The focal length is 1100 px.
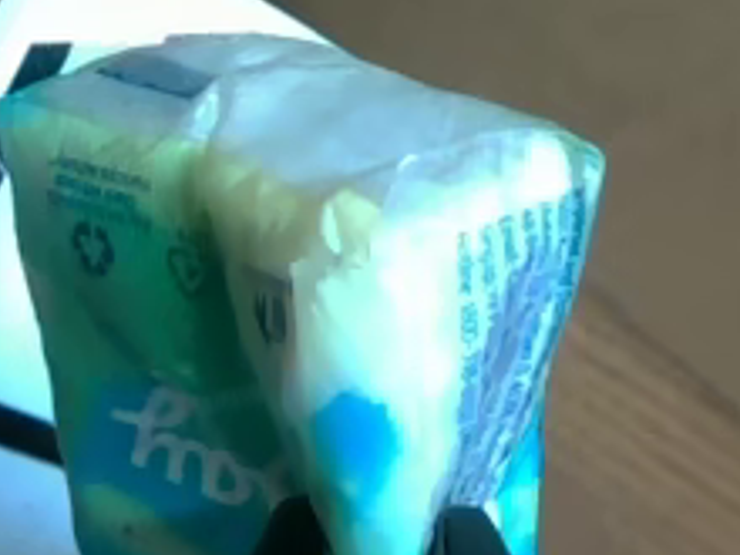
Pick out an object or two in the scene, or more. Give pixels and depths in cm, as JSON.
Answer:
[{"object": "green packet", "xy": [307, 304], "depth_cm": 8.1}]

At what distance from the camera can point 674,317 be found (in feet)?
1.21

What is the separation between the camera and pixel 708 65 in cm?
28.2

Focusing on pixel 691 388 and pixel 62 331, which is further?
pixel 691 388

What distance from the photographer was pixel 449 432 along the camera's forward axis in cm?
8.6

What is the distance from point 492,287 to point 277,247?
0.02 meters

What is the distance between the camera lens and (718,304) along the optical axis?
0.36 m

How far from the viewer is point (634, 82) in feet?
0.98

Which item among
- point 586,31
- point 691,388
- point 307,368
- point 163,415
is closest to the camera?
point 307,368

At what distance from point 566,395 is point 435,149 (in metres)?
0.27

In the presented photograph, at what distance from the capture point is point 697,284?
352 millimetres

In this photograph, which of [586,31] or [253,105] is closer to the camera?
[253,105]

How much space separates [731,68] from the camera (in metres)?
0.28

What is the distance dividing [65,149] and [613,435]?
286mm

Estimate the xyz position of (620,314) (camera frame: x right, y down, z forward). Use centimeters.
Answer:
(8.6, 1.2, 37.3)

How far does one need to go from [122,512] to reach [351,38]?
0.767 ft

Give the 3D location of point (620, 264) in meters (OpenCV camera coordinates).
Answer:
(0.083, -0.005, 0.360)

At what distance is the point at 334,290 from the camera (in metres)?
0.08
